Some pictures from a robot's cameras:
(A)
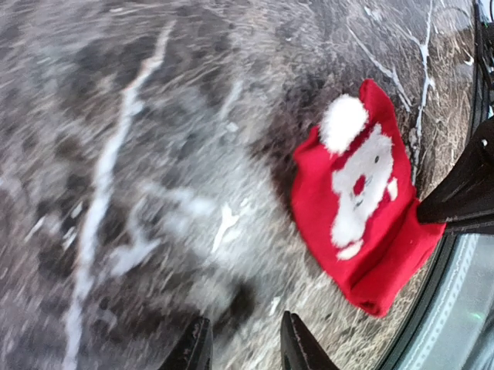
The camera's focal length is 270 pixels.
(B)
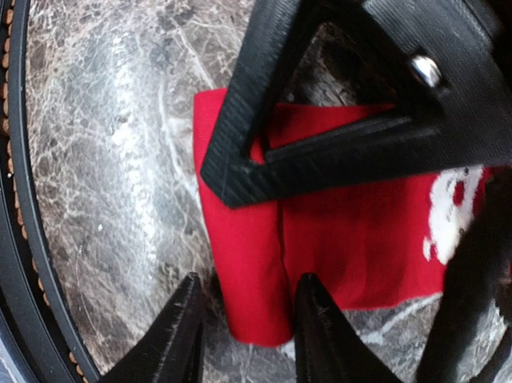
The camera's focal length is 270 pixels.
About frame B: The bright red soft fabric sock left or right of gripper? right
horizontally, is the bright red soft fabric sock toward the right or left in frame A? right
